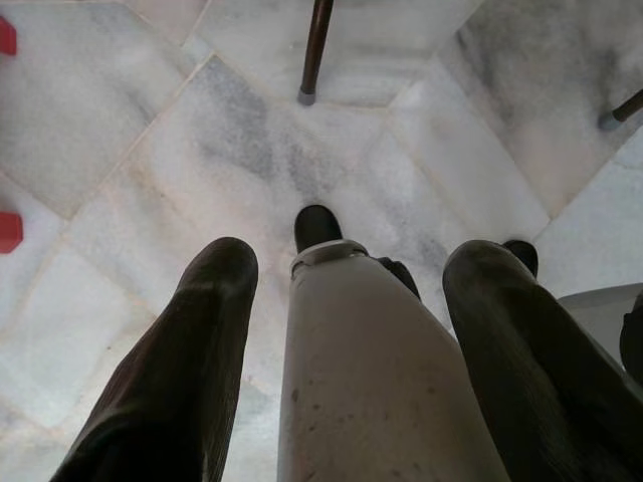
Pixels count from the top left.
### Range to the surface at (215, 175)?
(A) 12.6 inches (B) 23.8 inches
(B)

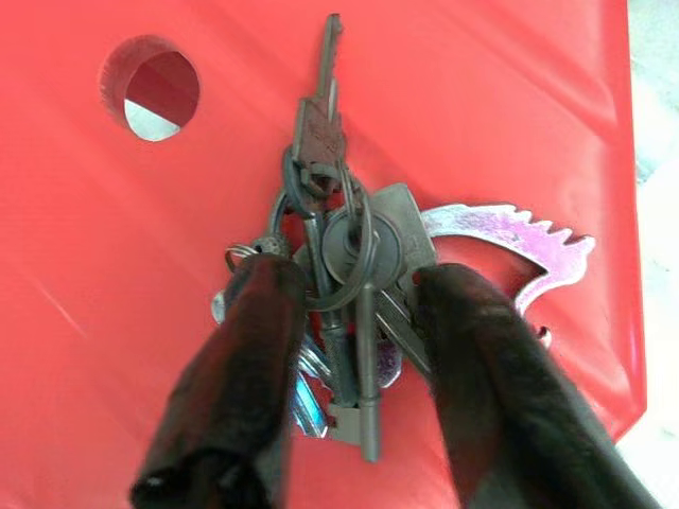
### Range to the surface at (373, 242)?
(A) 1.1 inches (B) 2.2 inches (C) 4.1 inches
(C)

